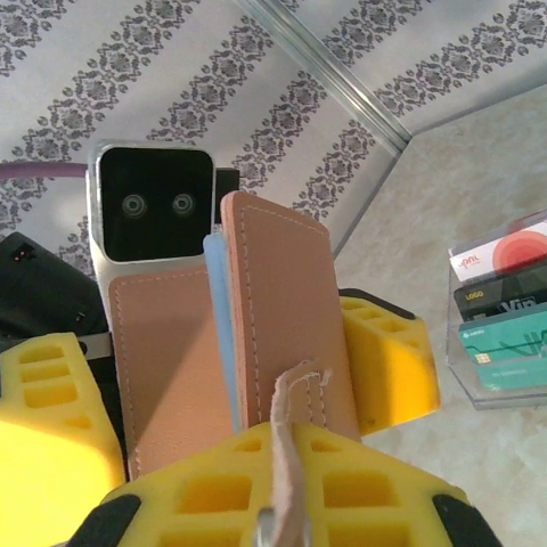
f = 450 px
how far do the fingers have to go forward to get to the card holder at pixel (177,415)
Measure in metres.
Approx. 0.046 m
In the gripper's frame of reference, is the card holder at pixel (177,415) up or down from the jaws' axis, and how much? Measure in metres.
Down: 0.033 m
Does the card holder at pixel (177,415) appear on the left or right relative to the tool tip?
Left
